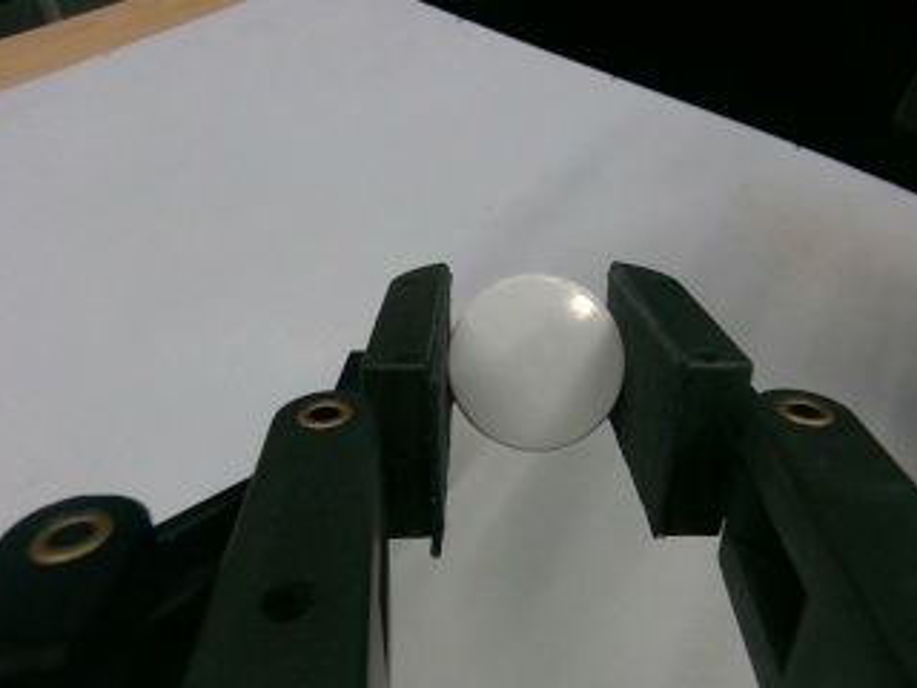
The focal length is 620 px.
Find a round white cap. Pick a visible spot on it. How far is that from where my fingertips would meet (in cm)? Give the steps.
Where the fingertips would meet: at (543, 355), depth: about 11.2 cm
Round white cap: at (537, 356), depth: about 8.3 cm
Forward = object depth - fingertip depth = 8.3 - 11.2 = -2.9 cm
Right of the fingertips: about -0.3 cm
Down from the fingertips: about 0.0 cm
Distance = sqrt(forward^2 + right^2 + down^2) = sqrt((-2.9)^2 + (-0.3)^2 + 0.0^2) = 2.9 cm
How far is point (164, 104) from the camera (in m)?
0.353
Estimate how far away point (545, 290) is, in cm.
8.4
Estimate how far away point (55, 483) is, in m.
0.204
